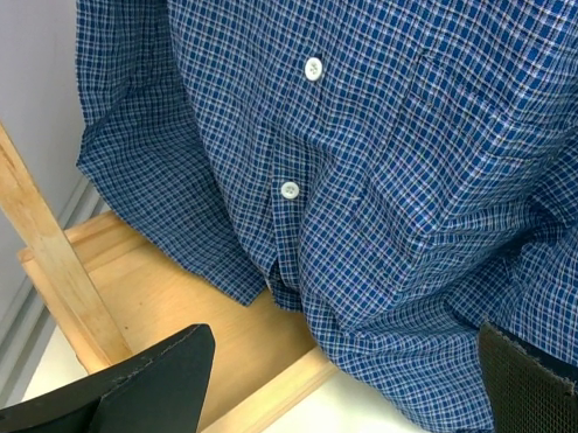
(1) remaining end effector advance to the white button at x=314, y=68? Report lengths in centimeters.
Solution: About 17.4 centimeters.
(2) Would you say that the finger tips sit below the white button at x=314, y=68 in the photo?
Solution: Yep.
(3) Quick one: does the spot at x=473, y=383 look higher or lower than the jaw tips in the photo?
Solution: Lower.
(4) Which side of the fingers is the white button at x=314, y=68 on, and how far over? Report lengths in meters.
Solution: Left: 0.016 meters.
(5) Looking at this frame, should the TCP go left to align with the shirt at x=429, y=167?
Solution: Nope.
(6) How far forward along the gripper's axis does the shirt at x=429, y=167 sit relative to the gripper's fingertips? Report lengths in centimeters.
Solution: About 11.9 centimeters.
